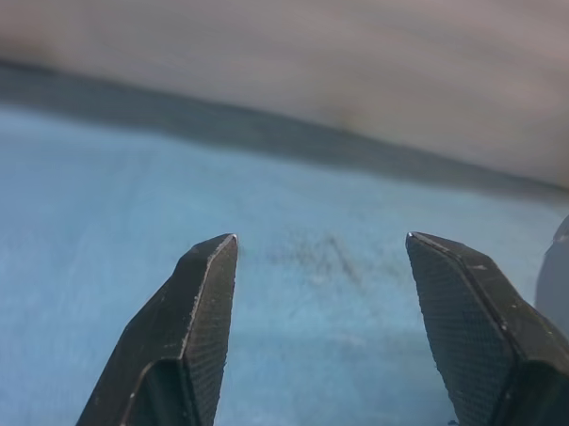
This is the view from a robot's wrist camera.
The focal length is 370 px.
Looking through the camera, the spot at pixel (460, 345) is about 8 centimeters away.
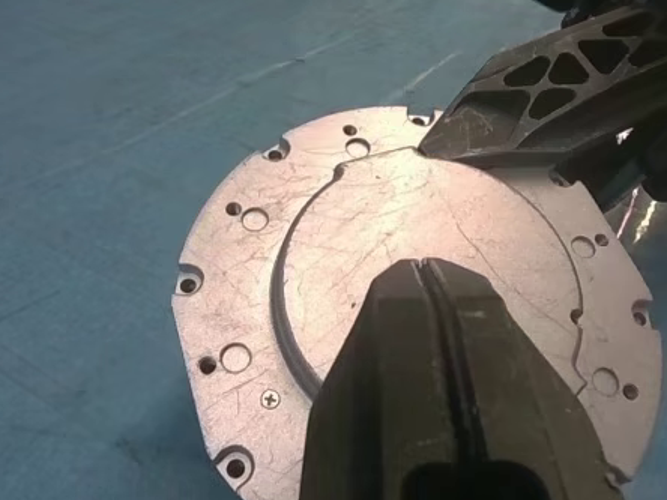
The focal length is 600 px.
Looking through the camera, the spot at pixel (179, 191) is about 21 centimeters away.
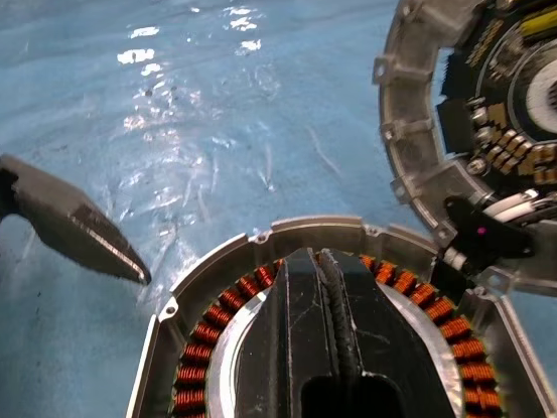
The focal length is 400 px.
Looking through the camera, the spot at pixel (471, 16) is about 9 centimeters away.
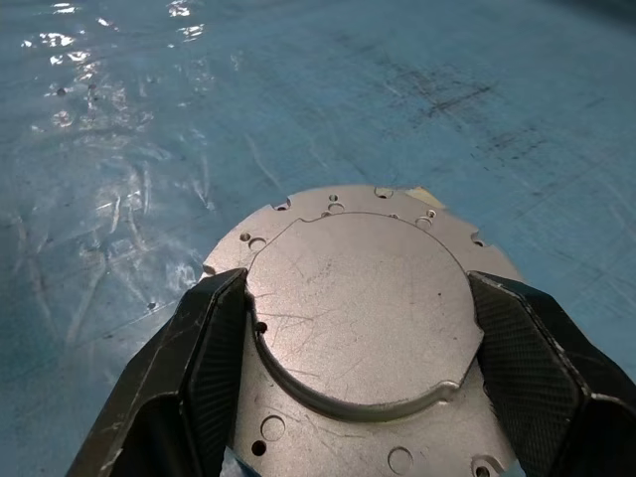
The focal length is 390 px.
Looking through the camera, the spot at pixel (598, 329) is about 14 centimeters away.
